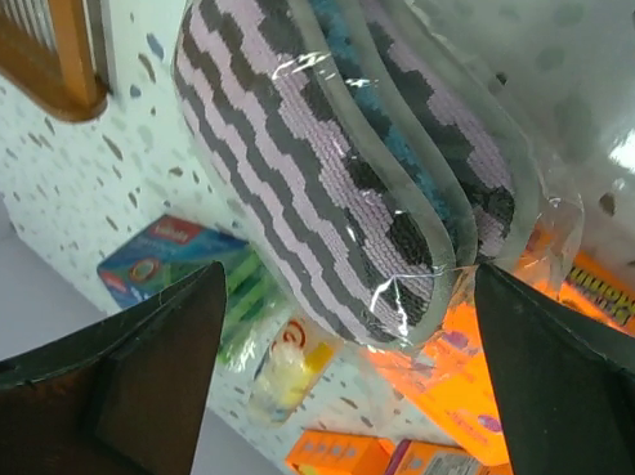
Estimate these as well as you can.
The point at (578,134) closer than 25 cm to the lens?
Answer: yes
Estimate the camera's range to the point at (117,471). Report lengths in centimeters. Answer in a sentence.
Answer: Looking through the camera, the point at (117,471) is about 8.6 cm away.
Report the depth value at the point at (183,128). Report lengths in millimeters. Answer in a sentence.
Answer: The distance from the camera to the point at (183,128) is 344 mm.
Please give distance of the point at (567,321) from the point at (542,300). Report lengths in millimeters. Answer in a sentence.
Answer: The direct distance between the point at (567,321) and the point at (542,300) works out to 13 mm.
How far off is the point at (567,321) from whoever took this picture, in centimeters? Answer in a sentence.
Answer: The estimated depth of the point at (567,321) from the camera is 9.7 cm.
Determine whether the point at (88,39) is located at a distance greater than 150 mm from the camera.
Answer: yes
